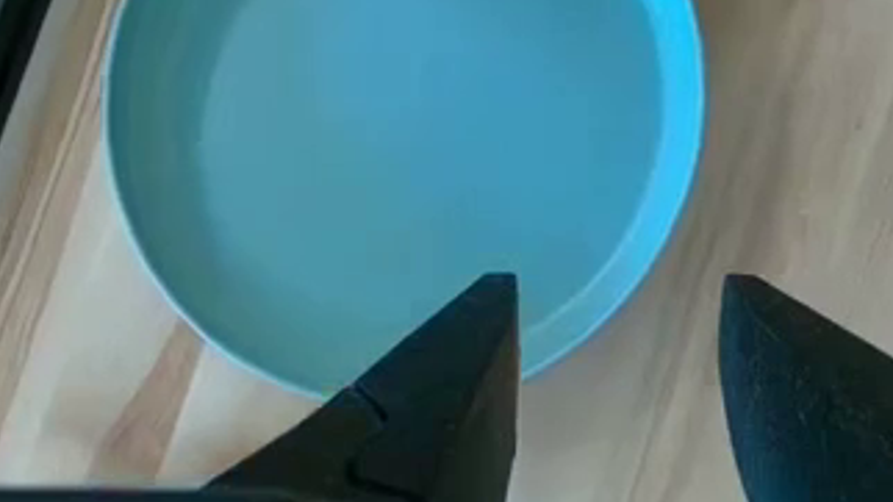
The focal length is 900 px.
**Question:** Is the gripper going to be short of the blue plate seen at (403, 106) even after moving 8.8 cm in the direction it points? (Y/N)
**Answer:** Y

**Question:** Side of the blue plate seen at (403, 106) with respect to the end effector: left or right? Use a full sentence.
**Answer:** With respect to the fingers, the blue plate seen at (403, 106) is located on the left.

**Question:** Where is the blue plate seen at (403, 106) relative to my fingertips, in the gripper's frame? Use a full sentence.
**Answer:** The TCP reaches the blue plate seen at (403, 106) after a tool-frame translation of 5.8 cm left, 2.7 cm down and 18.1 cm forward.

